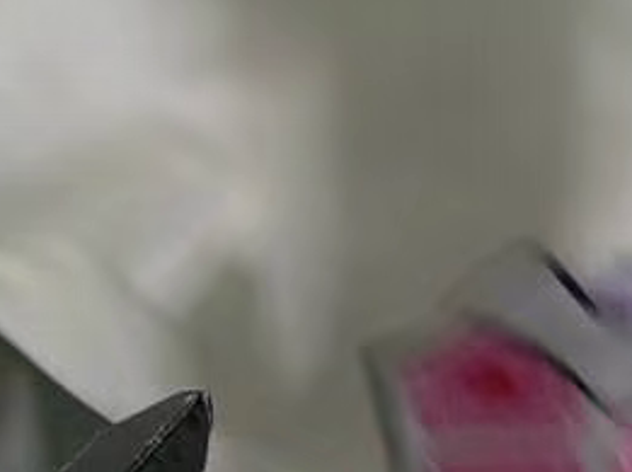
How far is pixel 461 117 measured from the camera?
178mm

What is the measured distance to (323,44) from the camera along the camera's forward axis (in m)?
0.184

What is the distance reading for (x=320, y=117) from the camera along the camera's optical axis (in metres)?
0.188

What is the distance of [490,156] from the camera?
17.8cm

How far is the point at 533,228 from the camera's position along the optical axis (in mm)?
179

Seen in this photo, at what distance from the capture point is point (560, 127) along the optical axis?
6.82 inches

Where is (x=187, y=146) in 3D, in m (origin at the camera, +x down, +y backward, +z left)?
(-0.017, -0.198, 0.024)

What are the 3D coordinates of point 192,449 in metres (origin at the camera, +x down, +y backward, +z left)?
(0.023, -0.108, 0.013)

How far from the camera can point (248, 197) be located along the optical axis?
0.198 m

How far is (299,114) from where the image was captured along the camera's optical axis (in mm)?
189

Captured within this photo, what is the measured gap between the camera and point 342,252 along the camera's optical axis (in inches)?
7.63
